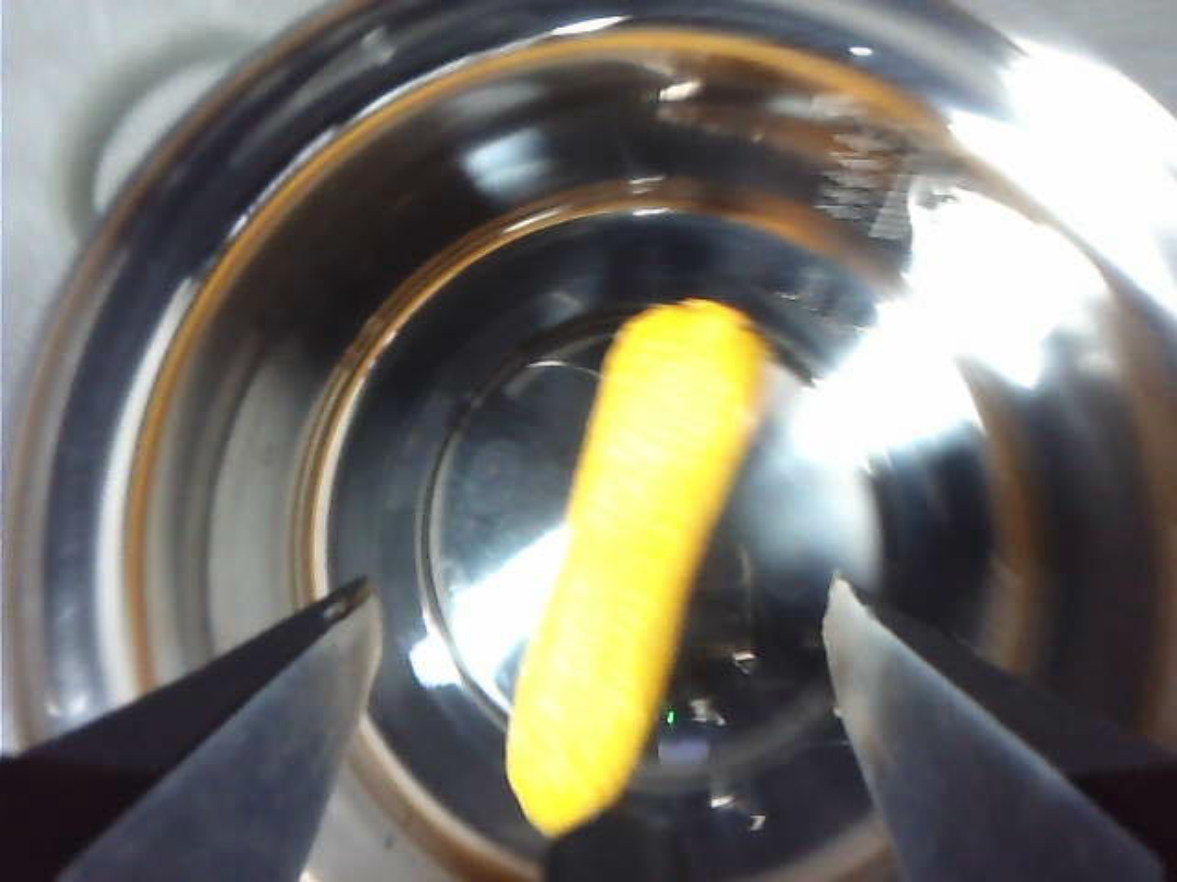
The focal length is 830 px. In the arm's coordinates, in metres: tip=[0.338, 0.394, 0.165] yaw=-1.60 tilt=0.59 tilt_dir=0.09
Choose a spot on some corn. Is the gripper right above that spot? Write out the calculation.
Corn: at (672, 421)
Going straight down, the gripper lands at: (620, 604)
Error right in the picture ≈ 0.012 m
Error up in the picture ≈ 0.043 m
Picture right, in the arm's axes = (cos(yaw), sin(yaw)) = (cos(-1.60), sin(-1.60)) = (-0.029, -1.000)
Picture up, in the arm's axes = (-sin(yaw), cos(yaw)) = (1.000, -0.029)
Move = error right * picture right + error up * picture up = 0.012 * (-0.029, -1.000) + 0.043 * (1.000, -0.029) = (0.043, -0.013) m
New position = tip + move = (0.338, 0.394) + (0.043, -0.013) = (0.381, 0.381) m
Distance to move = sqrt(0.043^2 + (-0.013)^2) = 0.045 m
Lined up (within 0.02 m)? 0.045 >= 0.02, so no
